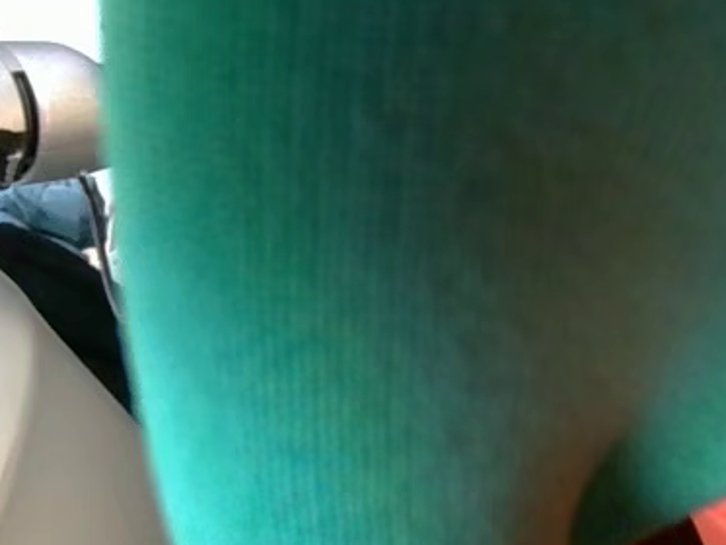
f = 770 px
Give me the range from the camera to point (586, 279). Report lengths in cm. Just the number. 6.2
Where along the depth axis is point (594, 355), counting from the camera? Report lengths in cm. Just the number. 6.4
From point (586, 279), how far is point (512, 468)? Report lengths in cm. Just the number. 1.6
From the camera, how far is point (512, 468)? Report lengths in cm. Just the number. 6.2
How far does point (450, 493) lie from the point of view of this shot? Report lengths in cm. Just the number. 6.1
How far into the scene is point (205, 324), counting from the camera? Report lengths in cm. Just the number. 5.9
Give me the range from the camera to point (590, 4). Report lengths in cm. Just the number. 5.5
